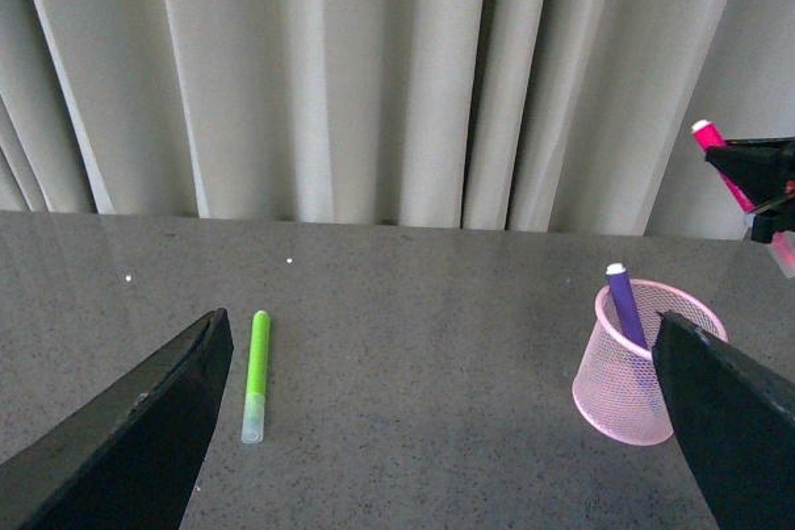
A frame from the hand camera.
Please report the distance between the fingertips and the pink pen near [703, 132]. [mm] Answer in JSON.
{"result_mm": 357}
